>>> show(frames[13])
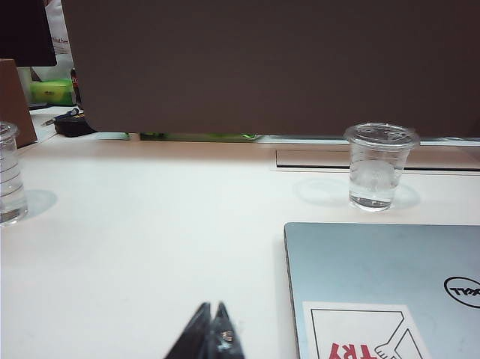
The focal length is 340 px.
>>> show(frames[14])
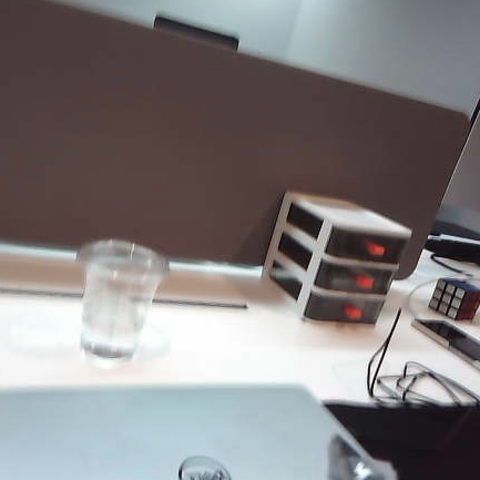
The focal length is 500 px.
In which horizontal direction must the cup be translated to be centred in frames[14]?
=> right
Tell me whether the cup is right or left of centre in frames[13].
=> right
